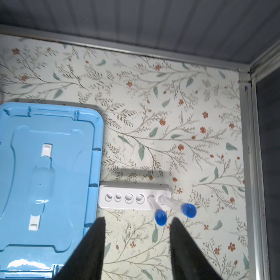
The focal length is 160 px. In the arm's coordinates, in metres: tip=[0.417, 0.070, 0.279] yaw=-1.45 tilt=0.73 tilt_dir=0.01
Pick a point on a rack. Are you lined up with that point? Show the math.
Rack: at (134, 200)
Spot straight below the gripper: (126, 194)
Offset right in the image ~ 0.016 m
Offset up in the image ~ -0.010 m
Image right, in the arm's axes = (cos(yaw), sin(yaw)) = (cos(-1.45), sin(-1.45)) = (0.121, -0.993)
Image up, in the arm's axes = (-sin(yaw), cos(yaw)) = (0.993, 0.121)
Move = offset right * image right + offset up * image up = 0.016 * (0.121, -0.993) + (-0.010) * (0.993, 0.121) = (-0.008, -0.017) m
New position = tip + move = (0.417, 0.070) + (-0.008, -0.017) = (0.409, 0.053) m
Length of the move = sqrt((-0.008)**2 + (-0.017)**2) = 0.019 m
Lined up (within 0.02 m)? 0.019 < 0.02, so yes
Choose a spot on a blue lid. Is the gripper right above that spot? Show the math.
Blue lid: at (36, 184)
Spot straight below the gripper: (126, 194)
Offset right in the image ~ -0.190 m
Offset up in the image ~ 0.019 m
Image right, in the arm's axes = (cos(yaw), sin(yaw)) = (cos(-1.45), sin(-1.45)) = (0.121, -0.993)
Image up, in the arm's axes = (-sin(yaw), cos(yaw)) = (0.993, 0.121)
Move = offset right * image right + offset up * image up = -0.190 * (0.121, -0.993) + 0.019 * (0.993, 0.121) = (-0.004, 0.191) m
New position = tip + move = (0.417, 0.070) + (-0.004, 0.191) = (0.413, 0.261) m
Length of the move = sqrt((-0.004)**2 + 0.191**2) = 0.191 m
Lined up (within 0.02 m)? 0.191 >= 0.02, so no
